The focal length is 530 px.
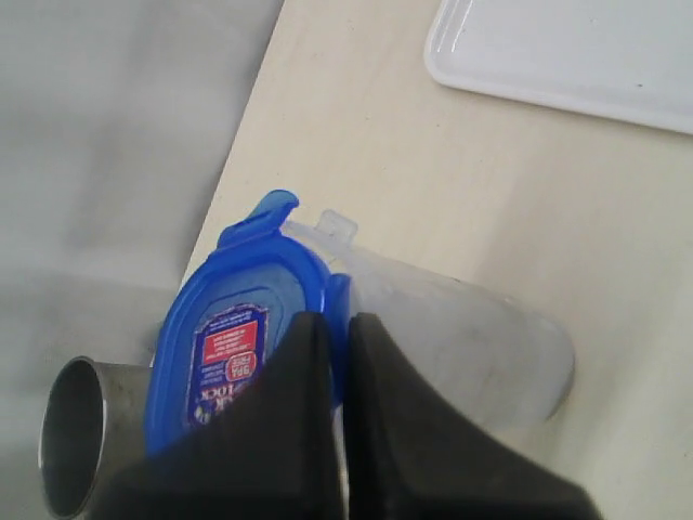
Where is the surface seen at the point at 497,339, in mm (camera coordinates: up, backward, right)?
(-44, -227, 65)

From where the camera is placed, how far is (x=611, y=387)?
0.25 m

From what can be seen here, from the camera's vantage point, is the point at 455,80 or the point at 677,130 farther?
the point at 455,80

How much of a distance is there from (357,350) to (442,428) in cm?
2.7

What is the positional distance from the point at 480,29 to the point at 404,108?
0.07m

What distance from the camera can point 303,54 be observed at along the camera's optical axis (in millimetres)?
469

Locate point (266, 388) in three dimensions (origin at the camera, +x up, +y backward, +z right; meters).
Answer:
(-0.023, -0.082, -0.012)

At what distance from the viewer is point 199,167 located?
52.2cm

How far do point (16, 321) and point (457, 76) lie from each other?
410 millimetres

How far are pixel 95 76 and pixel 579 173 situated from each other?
1.221ft

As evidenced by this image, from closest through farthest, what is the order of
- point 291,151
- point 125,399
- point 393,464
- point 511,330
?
1. point 393,464
2. point 511,330
3. point 125,399
4. point 291,151

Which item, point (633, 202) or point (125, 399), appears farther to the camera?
point (125, 399)

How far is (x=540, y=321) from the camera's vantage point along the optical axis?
0.867 ft

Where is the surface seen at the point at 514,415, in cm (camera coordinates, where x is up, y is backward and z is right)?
(-8.1, -24.2, 7.7)

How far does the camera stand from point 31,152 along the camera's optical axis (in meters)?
0.42

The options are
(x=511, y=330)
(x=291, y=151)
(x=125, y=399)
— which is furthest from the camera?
(x=291, y=151)

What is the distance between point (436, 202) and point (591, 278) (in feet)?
0.35

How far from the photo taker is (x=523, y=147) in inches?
11.95

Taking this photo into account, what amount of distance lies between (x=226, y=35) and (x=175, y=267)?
0.754ft

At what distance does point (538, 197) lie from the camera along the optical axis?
0.29 m

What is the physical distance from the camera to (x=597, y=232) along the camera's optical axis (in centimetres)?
26.6

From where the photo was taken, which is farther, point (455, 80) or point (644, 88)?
point (455, 80)

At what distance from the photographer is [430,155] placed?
349 millimetres
